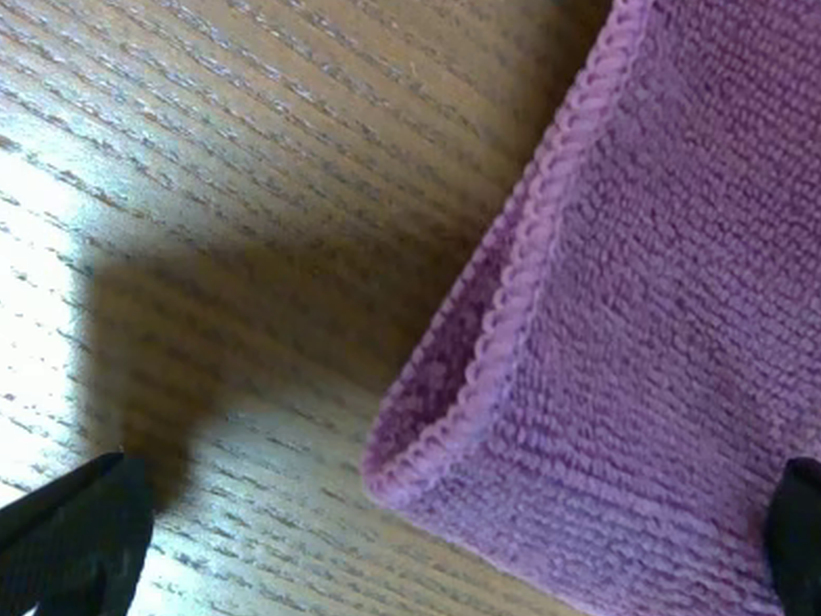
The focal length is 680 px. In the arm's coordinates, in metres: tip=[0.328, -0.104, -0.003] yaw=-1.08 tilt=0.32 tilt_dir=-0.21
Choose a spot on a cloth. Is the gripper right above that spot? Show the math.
Cloth: at (788, 273)
Spot straight below the gripper: (444, 491)
Error right in the image ≈ 0.050 m
Error up in the image ≈ 0.030 m
Image right, in the arm's axes = (cos(yaw), sin(yaw)) = (cos(-1.08), sin(-1.08)) = (0.471, -0.882)
Image up, in the arm's axes = (-sin(yaw), cos(yaw)) = (0.882, 0.471)
Move = error right × image right + error up × image up = 0.050 × (0.471, -0.882) + 0.030 × (0.882, 0.471) = (0.050, -0.030) m
New position = tip + move = (0.328, -0.104) + (0.050, -0.030) = (0.378, -0.134) m
Distance to move = √(0.050² + (-0.030)²) = 0.058 m
Lined up (within 0.02 m)? 0.058 ≥ 0.02, so no
